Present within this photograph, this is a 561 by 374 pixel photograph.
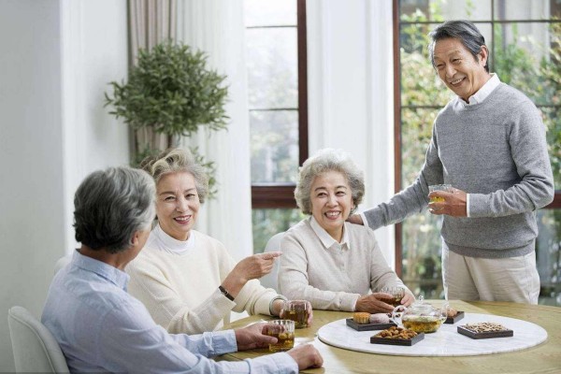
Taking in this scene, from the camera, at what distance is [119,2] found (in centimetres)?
471

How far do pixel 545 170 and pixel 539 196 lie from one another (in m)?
0.11

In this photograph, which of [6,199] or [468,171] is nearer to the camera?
[468,171]

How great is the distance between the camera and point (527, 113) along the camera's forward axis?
3.12 m

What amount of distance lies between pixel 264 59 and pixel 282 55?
12cm

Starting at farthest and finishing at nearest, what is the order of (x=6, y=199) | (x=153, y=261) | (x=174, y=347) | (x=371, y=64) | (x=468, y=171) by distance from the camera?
(x=371, y=64) > (x=6, y=199) > (x=468, y=171) > (x=153, y=261) > (x=174, y=347)

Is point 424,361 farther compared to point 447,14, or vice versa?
point 447,14

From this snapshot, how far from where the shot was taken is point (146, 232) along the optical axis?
195cm

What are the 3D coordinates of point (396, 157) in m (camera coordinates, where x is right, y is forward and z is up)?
(0.69, 4.86, 0.17)

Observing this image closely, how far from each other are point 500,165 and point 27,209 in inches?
88.0

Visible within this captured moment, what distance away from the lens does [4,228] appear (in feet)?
12.6

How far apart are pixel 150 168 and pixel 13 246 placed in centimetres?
139

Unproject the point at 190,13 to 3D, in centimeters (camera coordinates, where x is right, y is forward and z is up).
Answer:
(-53, 479, 101)

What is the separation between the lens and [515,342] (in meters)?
2.29

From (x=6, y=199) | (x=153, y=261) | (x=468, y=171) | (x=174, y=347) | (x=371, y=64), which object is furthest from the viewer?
(x=371, y=64)

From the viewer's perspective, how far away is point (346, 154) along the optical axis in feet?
10.5

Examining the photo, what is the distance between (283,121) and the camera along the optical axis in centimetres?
500

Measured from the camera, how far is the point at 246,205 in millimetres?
4801

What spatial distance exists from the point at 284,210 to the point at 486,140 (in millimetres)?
2039

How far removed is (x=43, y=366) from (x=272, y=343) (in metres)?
0.67

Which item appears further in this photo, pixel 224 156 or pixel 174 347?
pixel 224 156

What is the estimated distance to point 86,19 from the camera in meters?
4.29

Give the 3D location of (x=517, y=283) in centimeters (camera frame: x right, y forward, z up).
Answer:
(90, 313, -37)
